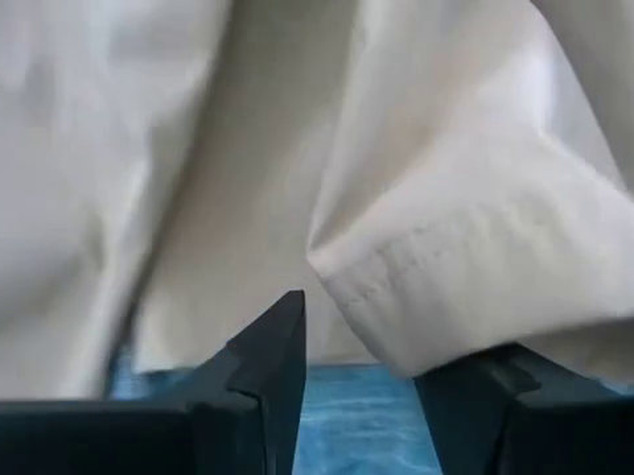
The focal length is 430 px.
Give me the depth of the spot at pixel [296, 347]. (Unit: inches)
Roughly 3.2in.
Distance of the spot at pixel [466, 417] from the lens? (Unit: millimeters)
Roughly 73mm from the viewpoint.
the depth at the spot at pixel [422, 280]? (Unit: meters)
Somewhere near 0.077m.
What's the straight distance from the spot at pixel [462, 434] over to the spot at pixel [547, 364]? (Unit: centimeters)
I'd say 2.1cm.
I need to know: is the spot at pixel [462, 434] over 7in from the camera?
no
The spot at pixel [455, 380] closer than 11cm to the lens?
yes
